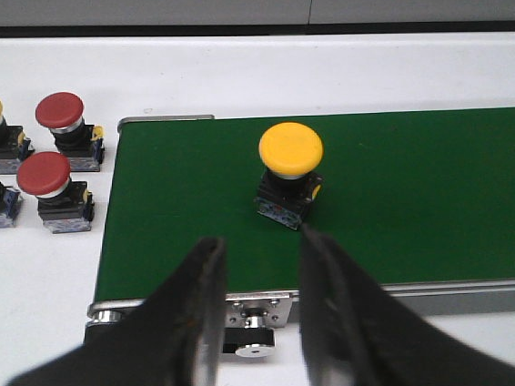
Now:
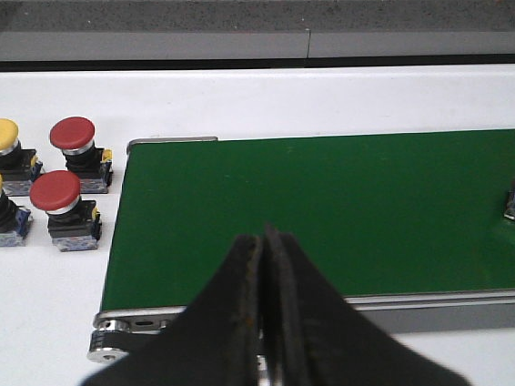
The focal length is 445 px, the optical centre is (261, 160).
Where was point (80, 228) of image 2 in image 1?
[71, 210]
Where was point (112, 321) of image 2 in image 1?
[106, 312]
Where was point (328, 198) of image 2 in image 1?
[329, 182]
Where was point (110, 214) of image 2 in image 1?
[103, 194]
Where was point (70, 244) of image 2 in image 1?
[62, 226]
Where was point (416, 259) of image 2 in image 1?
[420, 248]
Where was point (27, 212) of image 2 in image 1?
[16, 192]
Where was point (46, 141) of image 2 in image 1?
[33, 118]
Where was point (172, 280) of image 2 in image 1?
[168, 271]
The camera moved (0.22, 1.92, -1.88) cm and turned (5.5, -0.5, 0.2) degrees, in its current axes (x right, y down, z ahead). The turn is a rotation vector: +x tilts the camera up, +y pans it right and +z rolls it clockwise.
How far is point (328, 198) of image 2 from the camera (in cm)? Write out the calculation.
Match in image 1: (329, 182)
Lens distortion: small
With the camera's turn undone = (329, 182) rotated by (-5.5, 0.5, -0.2) degrees = (334, 225)
Shift in y = 225 − 198 = 27 px
Pixels from centre = 225 − 160 = 65 px
Depth = (focal length × move down − pixels from centre × move ahead) / shift = (445 × 1.92 − 65 × (-1.88)) / 27 = (854.4 − (-122.2)) / 27 = 976.6 / 27 = 36.2 cm
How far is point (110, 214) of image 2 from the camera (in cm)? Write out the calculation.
Match in image 1: (103, 194)
Lens distortion: small
With the camera's turn undone = (103, 194) rotated by (-5.5, 0.5, -0.2) degrees = (106, 238)
Shift in y = 238 − 214 = 24 px
Pixels from centre = 238 − 160 = 78 px
Depth = (focal length × move down − pixels from centre × move ahead) / shift = (445 × 1.92 − 78 × (-1.88)) / 24 = (854.4 − (-146.64)) / 24 = 1001.04 / 24 = 41.7 cm
